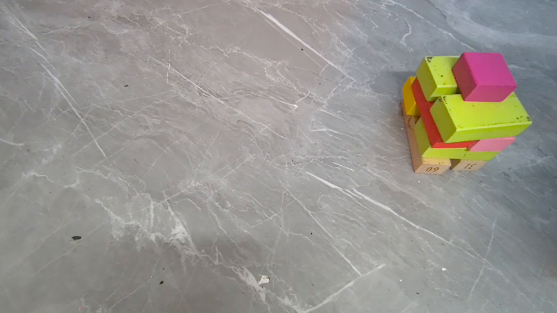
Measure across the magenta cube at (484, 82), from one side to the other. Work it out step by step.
Physical size ≈ 3.3 cm
Edge pixels: (484, 53), (484, 101)
Apparent size = 101 - 53 = 48 px
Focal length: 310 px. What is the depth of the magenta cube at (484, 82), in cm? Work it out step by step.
Depth = focal length * physical size / apparent size = 310 * 3.3 / 48 = 21.3 cm
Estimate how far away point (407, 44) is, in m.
0.33
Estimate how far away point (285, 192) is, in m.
0.25
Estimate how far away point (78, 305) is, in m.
0.20
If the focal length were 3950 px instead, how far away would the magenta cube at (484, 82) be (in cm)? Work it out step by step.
Depth = focal length * physical size / apparent size = 3950 * 3.3 / 48 = 271.6 cm
